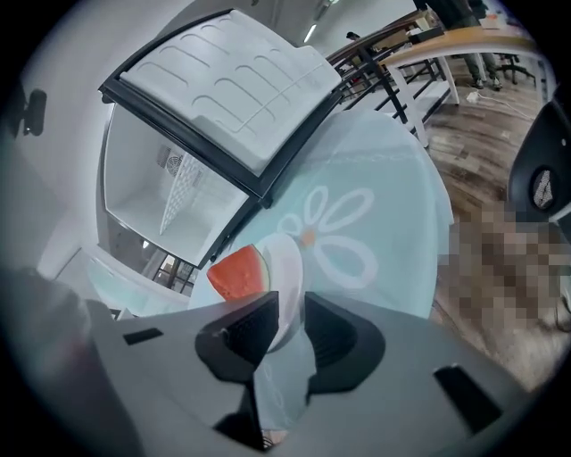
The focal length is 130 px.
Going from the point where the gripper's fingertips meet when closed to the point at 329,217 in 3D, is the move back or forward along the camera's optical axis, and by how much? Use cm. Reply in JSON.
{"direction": "forward", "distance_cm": 4.0}

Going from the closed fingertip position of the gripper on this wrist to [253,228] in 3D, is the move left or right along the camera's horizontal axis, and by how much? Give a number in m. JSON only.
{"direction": "left", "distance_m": 0.074}

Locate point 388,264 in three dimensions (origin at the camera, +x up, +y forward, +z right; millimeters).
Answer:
(-27, 79, 69)

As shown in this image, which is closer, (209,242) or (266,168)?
(266,168)

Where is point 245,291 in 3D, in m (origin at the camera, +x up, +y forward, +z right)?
(-0.073, 0.139, -0.049)

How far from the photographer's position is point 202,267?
1.482 ft

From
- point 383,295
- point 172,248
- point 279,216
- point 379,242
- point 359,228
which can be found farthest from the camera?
point 172,248

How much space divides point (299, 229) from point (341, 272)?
0.08m

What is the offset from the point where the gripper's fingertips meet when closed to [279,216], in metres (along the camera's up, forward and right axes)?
(0.070, 0.130, -0.010)

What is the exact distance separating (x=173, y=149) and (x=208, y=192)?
20.9 centimetres

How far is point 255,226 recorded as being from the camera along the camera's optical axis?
0.30 meters

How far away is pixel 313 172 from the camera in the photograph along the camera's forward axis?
22.7 centimetres

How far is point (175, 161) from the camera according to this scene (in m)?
0.38

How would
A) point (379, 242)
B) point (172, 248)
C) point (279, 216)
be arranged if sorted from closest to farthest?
1. point (379, 242)
2. point (279, 216)
3. point (172, 248)

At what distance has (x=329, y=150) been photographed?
0.23 m

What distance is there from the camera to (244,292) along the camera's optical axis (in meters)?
0.14

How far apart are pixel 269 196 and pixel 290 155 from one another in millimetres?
95

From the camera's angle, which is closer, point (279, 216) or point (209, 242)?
point (279, 216)

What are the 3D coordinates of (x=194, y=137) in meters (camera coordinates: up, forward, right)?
(0.148, 0.173, -0.156)

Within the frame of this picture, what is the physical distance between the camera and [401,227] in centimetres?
8.3

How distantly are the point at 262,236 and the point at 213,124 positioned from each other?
209mm

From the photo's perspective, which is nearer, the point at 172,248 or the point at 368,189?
the point at 368,189

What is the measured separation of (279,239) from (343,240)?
0.276 ft

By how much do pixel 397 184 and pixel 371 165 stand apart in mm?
47

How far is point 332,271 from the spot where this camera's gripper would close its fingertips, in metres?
0.05

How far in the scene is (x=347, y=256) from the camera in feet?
0.35

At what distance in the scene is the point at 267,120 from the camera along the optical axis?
224 millimetres
